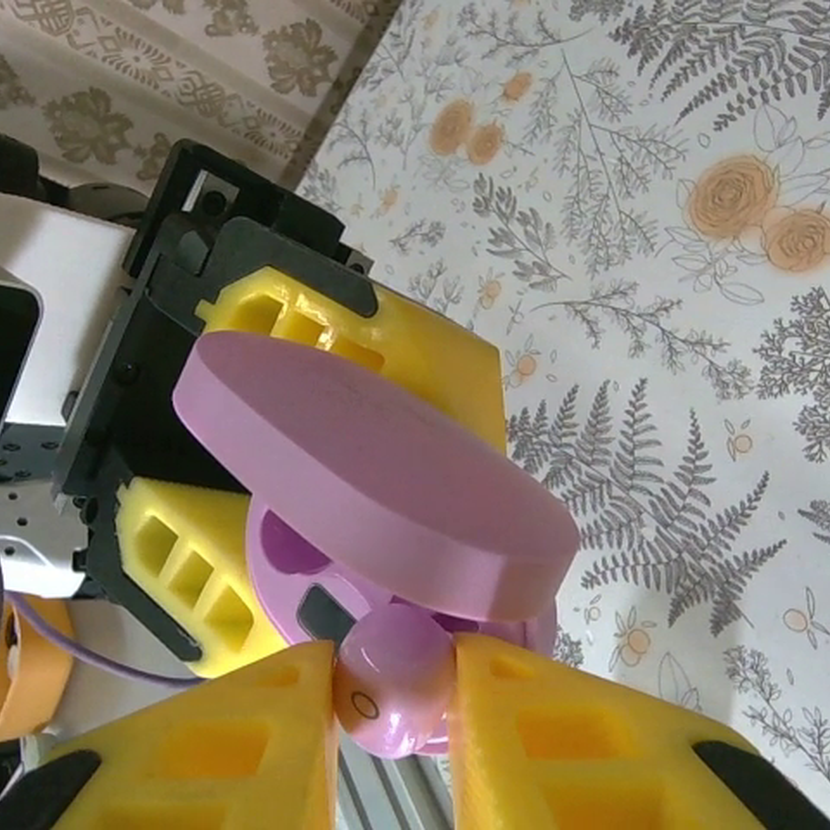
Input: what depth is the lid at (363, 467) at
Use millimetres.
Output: Its depth is about 76 millimetres.
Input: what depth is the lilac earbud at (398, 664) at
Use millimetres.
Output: Its depth is about 80 millimetres.
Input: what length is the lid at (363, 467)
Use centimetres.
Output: I'd put the lid at (363, 467) at 5.4 centimetres.
